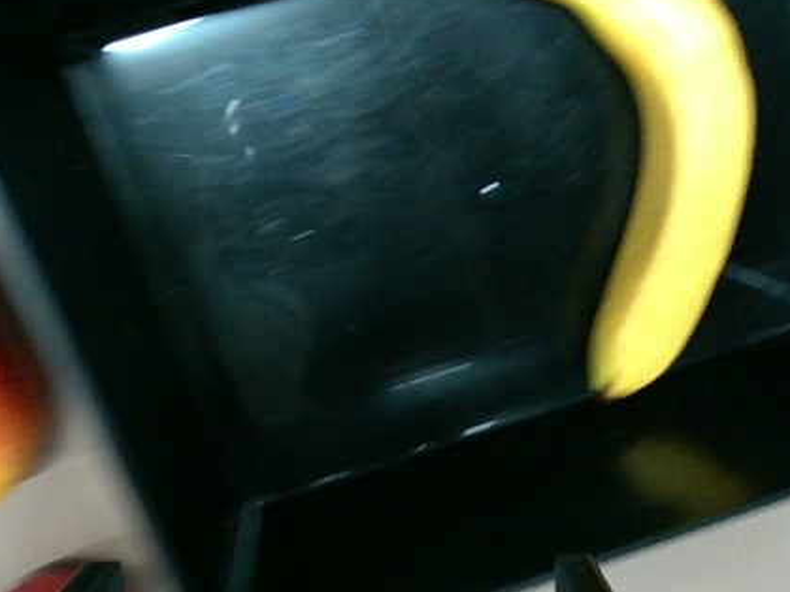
> If you had to nudge the banana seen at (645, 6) into the gripper's reach, which direction, right or left, in the camera frame would you nudge it?
left
> If this photo were printed as a transparency, would the banana appear on the right or left when viewed face-down?
left
